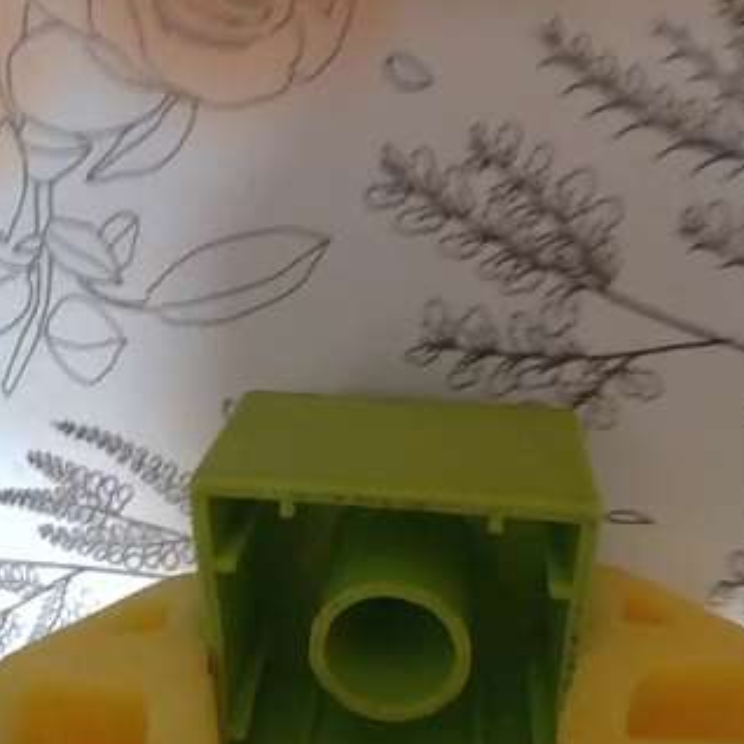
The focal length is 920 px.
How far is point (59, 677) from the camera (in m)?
0.072
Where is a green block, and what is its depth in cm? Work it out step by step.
Position in the image: (396, 550)
Edge pixels: (208, 605), (580, 622)
Apparent size = sqrt((580 - 208)^2 + (622 - 605)^2) = 372 px
True size: about 3.2 cm
Distance = focal length * true size / apparent size = 920 * 3.2 / 372 = 7.9 cm
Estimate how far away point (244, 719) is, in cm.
8.7
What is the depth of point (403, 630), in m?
0.091
